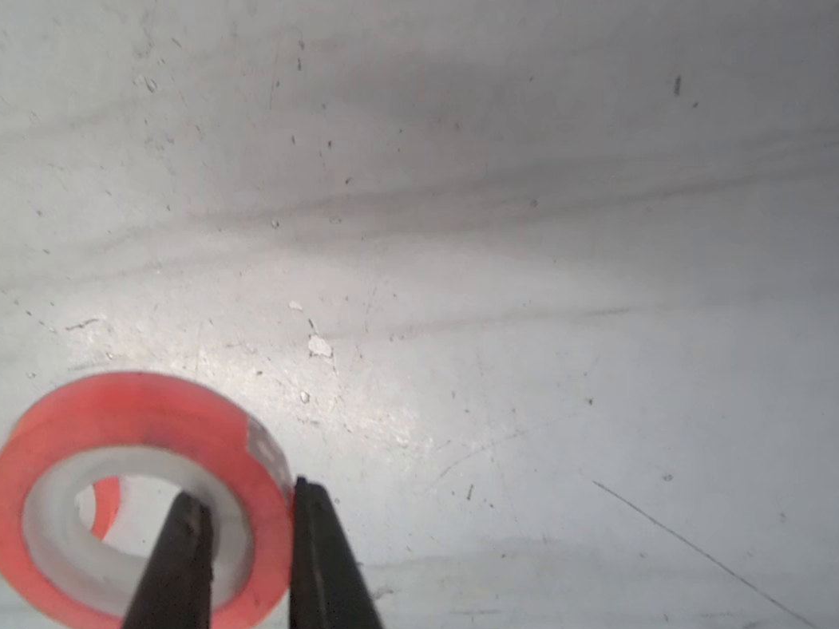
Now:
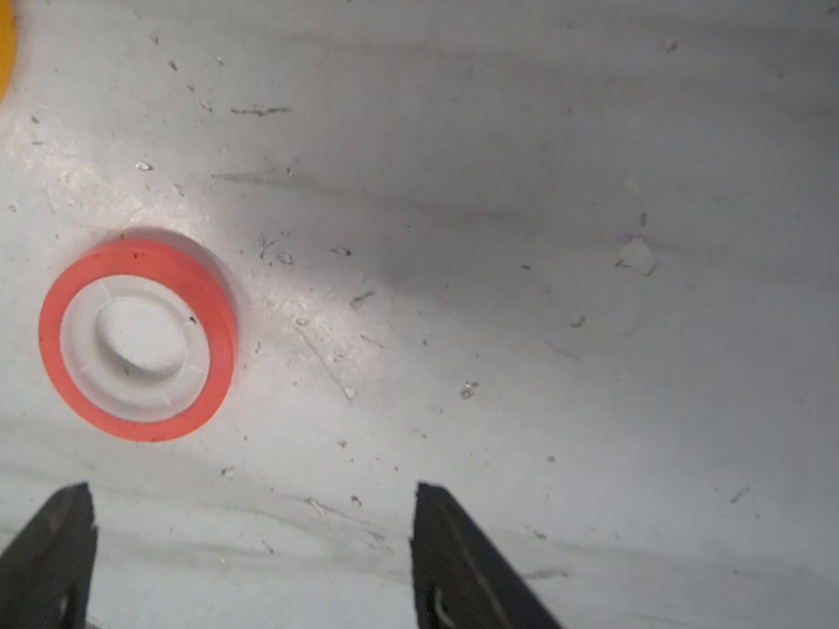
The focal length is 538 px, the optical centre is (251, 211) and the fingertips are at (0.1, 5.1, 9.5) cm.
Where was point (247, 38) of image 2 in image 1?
[61, 287]
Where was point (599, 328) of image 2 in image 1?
[320, 399]
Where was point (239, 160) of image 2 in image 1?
[80, 356]
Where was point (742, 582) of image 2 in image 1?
[512, 562]
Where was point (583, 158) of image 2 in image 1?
[261, 298]
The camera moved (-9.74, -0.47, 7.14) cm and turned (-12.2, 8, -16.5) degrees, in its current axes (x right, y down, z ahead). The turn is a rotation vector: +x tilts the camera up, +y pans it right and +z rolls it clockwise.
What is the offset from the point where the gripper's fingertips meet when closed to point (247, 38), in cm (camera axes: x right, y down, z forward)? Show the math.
Match in image 1: (61, 287)
Lens distortion: small
With the camera's turn undone = (61, 287) rotated by (12.2, -8, 16.5) degrees = (-27, 102)
Parallax in x = -27 - 247 = -274 px
Pixels from centre = -27 - 251 = -278 px
Depth = (focal length * move right - pixels from centre * move ahead) / parallax = (538 * (-9.74) - (-278) * 7.14) / (-274) = (-5240.12 - (-1984.92)) / (-274) = -3255.2 / (-274) = 11.9 cm
Right of the camera ≈ -0.1 cm
Down from the camera ≈ -3.6 cm
Offset = (right, down, depth) - fingertips = (-0.1, -3.6, 11.9) - (0.1, 5.1, 9.5) = (-0.2, -8.7, 2.4) cm
Between the fingers? no
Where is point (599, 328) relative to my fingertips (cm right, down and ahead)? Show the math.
Match in image 1: (320, 399)
Lens distortion: small
With the camera's turn undone = (320, 399) rotated by (12.2, -8, 16.5) degrees = (206, 279)
Parallax in x = 206 - 599 = -393 px
Pixels from centre = 206 - 251 = -45 px
Depth = (focal length * move right - pixels from centre * move ahead) / parallax = (538 * (-9.74) - (-45) * 7.14) / (-393) = (-5240.12 - (-321.3)) / (-393) = -4918.82 / (-393) = 12.5 cm
Right of the camera ≈ 8.1 cm
Down from the camera ≈ 2.5 cm
Offset = (right, down, depth) - fingertips = (8.1, 2.5, 12.5) - (0.1, 5.1, 9.5) = (8.0, -2.6, 3.0) cm
Between the fingers? no
